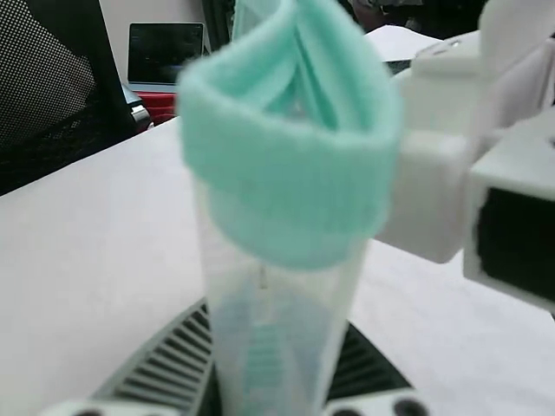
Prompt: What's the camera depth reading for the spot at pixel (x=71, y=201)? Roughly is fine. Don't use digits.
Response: Fourteen inches.

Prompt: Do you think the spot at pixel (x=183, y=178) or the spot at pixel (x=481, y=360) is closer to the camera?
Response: The spot at pixel (x=481, y=360).

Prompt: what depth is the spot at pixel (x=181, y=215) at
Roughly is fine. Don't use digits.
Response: Thirteen inches.

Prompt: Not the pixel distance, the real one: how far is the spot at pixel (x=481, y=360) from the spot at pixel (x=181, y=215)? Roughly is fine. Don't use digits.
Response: Nine inches.

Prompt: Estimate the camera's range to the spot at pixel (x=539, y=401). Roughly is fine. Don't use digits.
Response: Eight inches.

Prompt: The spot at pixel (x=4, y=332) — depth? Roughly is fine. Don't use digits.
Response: Ten inches.

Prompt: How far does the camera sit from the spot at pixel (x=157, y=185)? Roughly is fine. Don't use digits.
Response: Fourteen inches.

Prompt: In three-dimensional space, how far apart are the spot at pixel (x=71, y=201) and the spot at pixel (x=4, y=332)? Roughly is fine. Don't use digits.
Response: Five inches.

